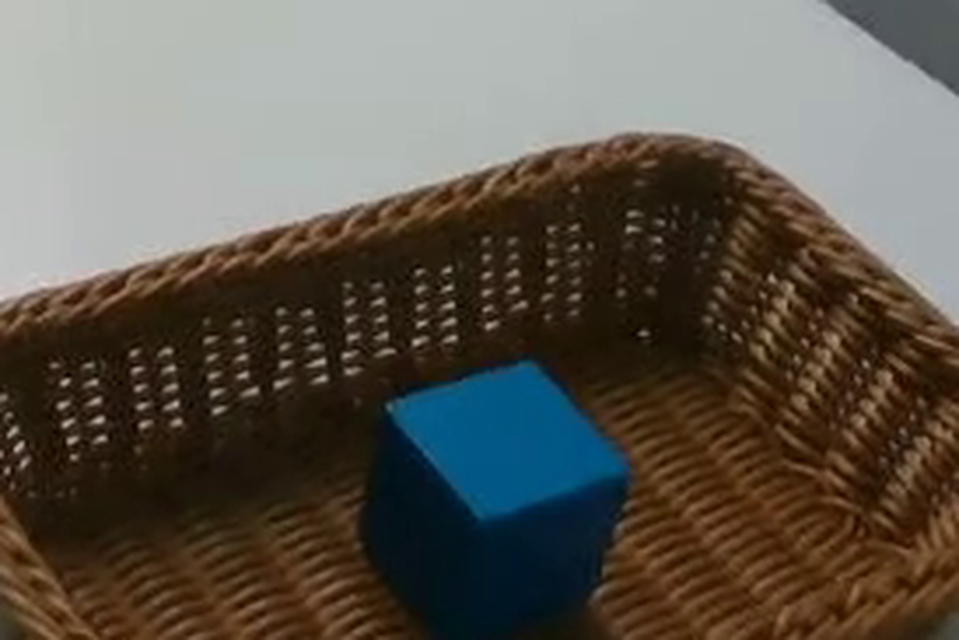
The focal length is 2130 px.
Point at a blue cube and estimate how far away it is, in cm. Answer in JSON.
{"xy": [491, 498], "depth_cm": 54.7}
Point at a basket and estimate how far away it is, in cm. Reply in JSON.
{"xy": [141, 438], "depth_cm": 60.9}
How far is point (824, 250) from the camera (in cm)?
64.8
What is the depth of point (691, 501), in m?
0.638
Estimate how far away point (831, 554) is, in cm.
62.8
